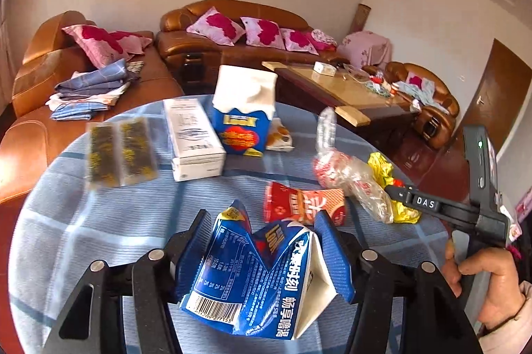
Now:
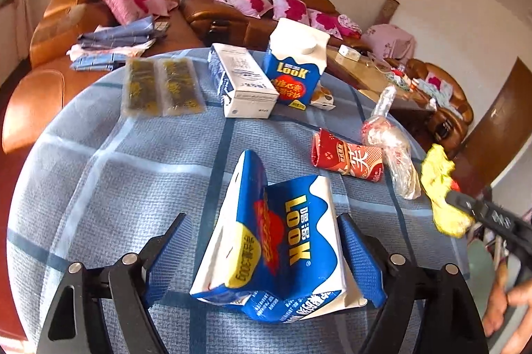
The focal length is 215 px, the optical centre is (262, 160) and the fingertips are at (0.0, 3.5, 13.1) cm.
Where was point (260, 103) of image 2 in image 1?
[208, 164]
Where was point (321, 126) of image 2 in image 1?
[278, 172]
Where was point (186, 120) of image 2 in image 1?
[141, 189]
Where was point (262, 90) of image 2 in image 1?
[207, 151]
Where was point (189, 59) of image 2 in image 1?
[145, 118]
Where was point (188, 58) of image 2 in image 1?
[145, 117]
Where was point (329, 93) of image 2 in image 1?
[286, 133]
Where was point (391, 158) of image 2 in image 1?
[359, 189]
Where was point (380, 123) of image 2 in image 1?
[337, 160]
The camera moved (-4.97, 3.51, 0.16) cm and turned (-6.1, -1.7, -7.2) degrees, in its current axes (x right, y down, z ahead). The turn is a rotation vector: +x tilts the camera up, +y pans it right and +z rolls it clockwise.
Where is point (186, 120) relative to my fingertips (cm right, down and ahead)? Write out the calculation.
In image 1: (141, 189)
Lens distortion: too large to triangulate
Depth ≈ 21.2 cm
Right of the camera ≈ -7.9 cm
Down from the camera ≈ -4.1 cm
Offset = (right, down, depth) - fingertips = (-7.9, -4.1, 21.2) - (0.0, 3.5, 13.1) = (-7.9, -7.6, 8.1) cm
Between the fingers? no
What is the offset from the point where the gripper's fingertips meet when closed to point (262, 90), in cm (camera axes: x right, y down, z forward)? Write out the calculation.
In image 1: (207, 151)
Lens distortion: small
With the camera's turn undone = (207, 151) rotated by (6.1, 1.7, 7.2) degrees = (216, 122)
Parallax in x = 216 - 262 = -46 px
Pixels from centre = 216 - 262 = -46 px
Depth = (focal length * move right - pixels from centre * move ahead) / parallax = (215 * (-4.97) - (-46) * 0.16) / (-46) = (-1068.55 - (-7.36)) / (-46) = -1061.19 / (-46) = 23.1 cm
Right of the camera ≈ 0.0 cm
Down from the camera ≈ -7.7 cm
Offset = (right, down, depth) - fingertips = (0.0, -7.7, 23.1) - (0.0, 3.5, 13.1) = (0.0, -11.2, 10.0) cm
Between the fingers? no
